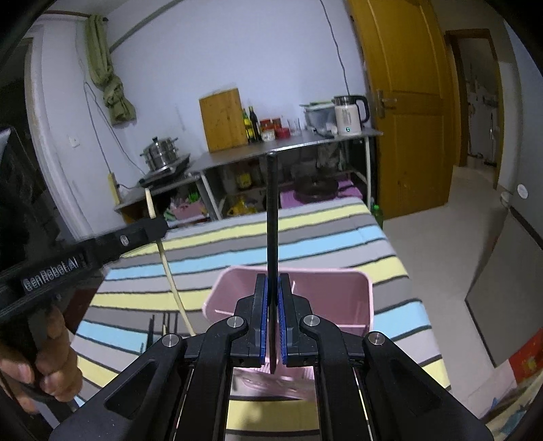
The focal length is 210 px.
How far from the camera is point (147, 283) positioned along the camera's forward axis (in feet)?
1.435

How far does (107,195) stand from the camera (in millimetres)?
1133

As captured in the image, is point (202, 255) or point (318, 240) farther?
point (202, 255)

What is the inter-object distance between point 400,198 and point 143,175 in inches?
84.64

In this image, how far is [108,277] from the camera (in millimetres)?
487

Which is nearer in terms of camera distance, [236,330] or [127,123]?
[236,330]

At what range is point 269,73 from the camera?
1207mm

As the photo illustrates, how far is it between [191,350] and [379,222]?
1.492 m

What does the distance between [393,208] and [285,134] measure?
0.986 m

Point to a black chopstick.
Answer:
(272, 217)

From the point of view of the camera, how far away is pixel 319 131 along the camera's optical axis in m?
1.245

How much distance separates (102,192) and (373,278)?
5.153 feet

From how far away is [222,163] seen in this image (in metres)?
1.128

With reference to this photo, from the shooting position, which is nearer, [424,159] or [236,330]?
[236,330]

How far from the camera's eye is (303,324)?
0.257ft

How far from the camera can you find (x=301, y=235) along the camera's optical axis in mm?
460

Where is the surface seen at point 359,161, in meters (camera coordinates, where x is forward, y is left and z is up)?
(1.378, -0.654, 0.479)

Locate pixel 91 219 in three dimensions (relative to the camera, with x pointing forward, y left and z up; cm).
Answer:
(99.6, 116.6, 4.7)
